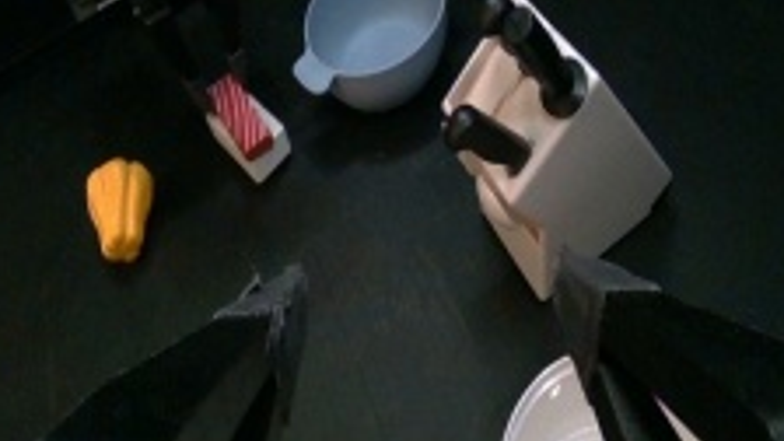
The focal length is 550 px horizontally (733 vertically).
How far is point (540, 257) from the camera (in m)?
0.318
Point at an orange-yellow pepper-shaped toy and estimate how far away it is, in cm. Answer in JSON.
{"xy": [120, 194], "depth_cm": 42.8}
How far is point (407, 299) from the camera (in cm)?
37.5
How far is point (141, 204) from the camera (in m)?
0.435
